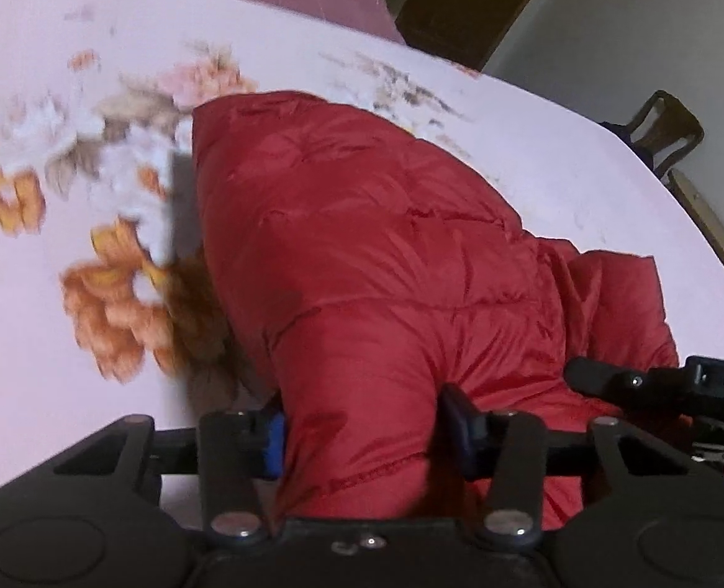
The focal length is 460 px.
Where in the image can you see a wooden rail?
[719,246]

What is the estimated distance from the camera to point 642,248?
1.829 feet

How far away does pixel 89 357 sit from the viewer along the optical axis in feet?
0.589

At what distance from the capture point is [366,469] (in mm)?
108

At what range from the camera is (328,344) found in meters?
0.125

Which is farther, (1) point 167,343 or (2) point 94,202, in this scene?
(2) point 94,202

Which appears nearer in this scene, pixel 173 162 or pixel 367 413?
pixel 367 413

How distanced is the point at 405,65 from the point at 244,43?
0.804ft

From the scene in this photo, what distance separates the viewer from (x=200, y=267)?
9.38 inches

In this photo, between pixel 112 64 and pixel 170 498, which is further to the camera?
pixel 112 64

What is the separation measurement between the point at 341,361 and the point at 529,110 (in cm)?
72.2

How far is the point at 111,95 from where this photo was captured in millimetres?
293

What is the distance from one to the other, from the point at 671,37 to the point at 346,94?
8.178ft

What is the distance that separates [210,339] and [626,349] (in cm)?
21.0

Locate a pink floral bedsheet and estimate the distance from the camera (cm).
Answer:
[12, 331], 16.5 cm

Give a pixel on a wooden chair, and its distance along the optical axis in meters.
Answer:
[664, 121], 1.891 meters

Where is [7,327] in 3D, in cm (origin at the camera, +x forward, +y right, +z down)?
(16.5, -16.2, 1.6)

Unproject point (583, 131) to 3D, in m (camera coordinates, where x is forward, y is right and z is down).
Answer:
(0.783, 0.427, -0.312)

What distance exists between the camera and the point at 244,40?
43.8 cm

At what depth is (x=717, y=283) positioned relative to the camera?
0.654 metres

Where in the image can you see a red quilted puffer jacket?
(372, 246)
